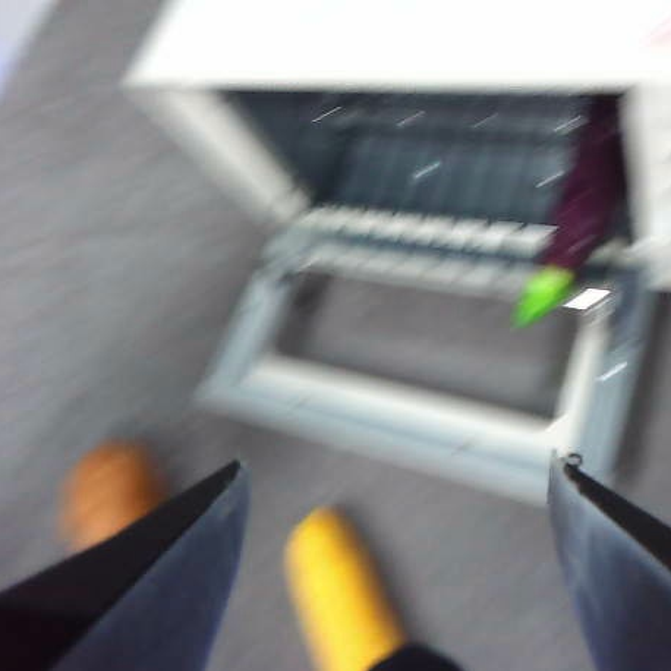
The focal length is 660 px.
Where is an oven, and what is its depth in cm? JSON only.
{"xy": [510, 44], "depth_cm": 30.4}
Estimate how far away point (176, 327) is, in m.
0.59
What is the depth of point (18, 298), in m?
0.68
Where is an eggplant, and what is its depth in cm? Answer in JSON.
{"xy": [582, 205], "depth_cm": 36.5}
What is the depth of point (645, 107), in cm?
28.9
